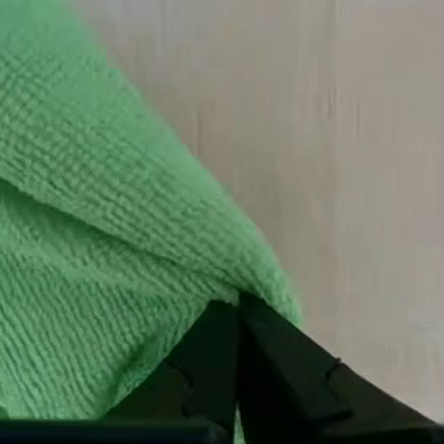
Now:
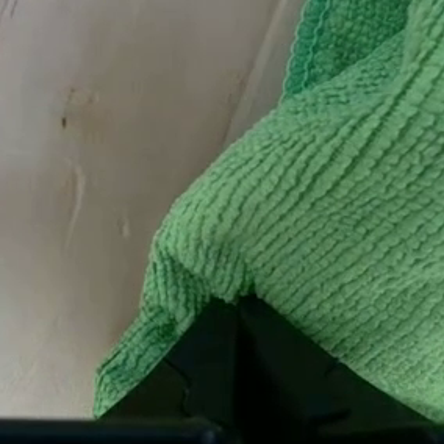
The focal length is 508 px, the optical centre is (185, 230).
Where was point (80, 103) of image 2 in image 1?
out of view
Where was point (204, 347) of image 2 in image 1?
on the gripper
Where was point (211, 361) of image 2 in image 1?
on the gripper
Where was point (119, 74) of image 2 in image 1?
out of view
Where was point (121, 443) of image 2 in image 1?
on the gripper
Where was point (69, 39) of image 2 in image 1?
out of view
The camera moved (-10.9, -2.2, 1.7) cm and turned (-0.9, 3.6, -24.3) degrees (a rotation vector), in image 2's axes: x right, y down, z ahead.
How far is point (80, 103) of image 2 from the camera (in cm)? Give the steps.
Match in image 1: out of view, so can't triangulate
Estimated depth ≈ 9.8 cm
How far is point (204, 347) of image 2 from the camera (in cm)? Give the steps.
Match in image 1: it moves with the camera, so can't triangulate
Estimated depth ≈ 7.8 cm
